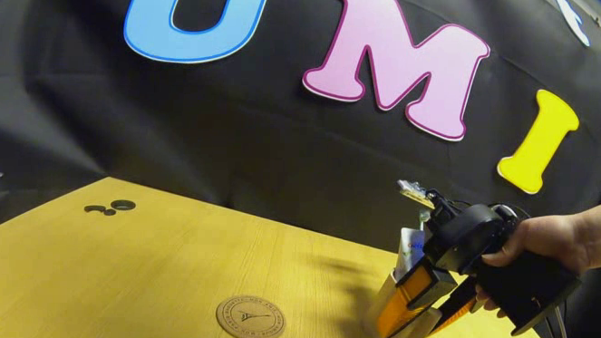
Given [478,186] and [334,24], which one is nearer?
[334,24]

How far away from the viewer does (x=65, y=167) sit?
510 millimetres

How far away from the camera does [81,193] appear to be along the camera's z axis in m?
0.48

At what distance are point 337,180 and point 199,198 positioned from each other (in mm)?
306

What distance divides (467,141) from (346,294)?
1.538ft

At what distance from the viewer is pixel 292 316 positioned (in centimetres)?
32.2

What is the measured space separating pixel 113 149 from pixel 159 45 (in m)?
0.28

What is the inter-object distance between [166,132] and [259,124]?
0.639ft

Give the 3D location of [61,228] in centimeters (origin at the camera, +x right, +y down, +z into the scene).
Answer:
(-38.2, 8.5, 34.1)

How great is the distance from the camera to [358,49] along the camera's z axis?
0.52 m

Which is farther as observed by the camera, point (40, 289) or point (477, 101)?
point (477, 101)

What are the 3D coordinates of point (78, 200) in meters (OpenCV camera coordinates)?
(-0.436, 0.046, 0.451)

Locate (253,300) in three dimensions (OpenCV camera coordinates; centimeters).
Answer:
(-5.9, 19.1, 33.4)

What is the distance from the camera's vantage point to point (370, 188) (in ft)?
2.04

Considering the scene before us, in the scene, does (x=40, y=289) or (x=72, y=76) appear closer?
(x=40, y=289)

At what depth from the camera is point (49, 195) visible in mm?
489

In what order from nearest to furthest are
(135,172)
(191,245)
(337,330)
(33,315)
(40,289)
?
(33,315)
(40,289)
(337,330)
(191,245)
(135,172)

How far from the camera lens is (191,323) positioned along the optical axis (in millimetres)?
258

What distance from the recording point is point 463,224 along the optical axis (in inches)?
8.99

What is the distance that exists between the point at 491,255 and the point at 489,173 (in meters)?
0.48

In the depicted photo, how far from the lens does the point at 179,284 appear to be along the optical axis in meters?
0.32

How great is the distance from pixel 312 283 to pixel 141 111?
50.2cm

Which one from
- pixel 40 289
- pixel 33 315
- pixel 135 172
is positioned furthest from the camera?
pixel 135 172
